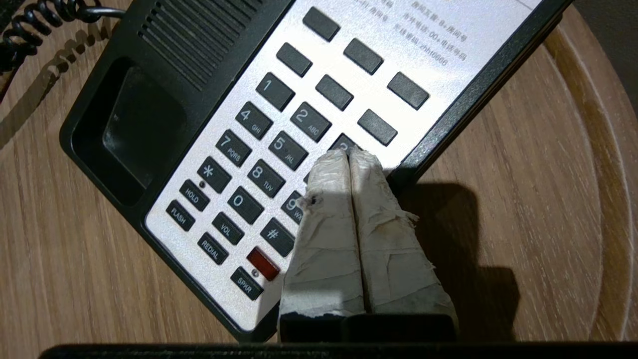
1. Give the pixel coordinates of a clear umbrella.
Not in this picture.
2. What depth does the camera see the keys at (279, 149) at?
Around 5.4 in.
